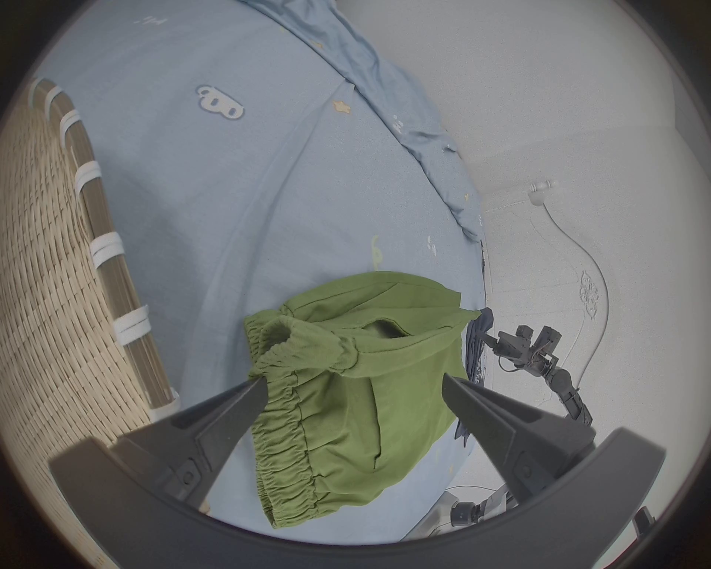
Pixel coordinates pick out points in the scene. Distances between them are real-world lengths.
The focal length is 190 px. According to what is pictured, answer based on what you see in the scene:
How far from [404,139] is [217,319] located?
0.48 metres

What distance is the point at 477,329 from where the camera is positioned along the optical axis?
1.947 feet

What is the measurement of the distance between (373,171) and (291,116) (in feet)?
0.46

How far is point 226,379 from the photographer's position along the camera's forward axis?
0.10 metres

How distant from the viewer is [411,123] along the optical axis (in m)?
0.35

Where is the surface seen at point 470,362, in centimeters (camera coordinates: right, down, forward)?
(37.0, 25.0, 53.0)

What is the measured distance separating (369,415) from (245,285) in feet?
0.50

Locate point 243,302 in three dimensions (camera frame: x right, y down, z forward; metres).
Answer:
(-0.075, 0.012, 0.117)

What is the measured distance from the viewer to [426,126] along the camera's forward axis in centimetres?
39.2

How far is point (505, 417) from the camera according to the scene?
1.91 inches

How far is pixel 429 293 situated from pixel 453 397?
0.24m

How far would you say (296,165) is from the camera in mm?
161

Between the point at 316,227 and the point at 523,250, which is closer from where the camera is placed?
the point at 316,227

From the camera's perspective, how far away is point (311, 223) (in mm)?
168

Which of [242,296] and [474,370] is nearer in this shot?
[242,296]

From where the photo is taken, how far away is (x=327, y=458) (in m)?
0.12

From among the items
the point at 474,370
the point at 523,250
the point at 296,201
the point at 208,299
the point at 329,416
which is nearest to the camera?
the point at 208,299

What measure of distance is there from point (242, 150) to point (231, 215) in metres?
0.06

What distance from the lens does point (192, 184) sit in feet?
0.31

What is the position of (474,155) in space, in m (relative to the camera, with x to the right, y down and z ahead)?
(0.969, -1.052, 1.221)

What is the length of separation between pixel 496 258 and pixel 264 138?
3.896ft

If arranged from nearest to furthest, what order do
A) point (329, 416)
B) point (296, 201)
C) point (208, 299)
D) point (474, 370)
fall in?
1. point (208, 299)
2. point (329, 416)
3. point (296, 201)
4. point (474, 370)
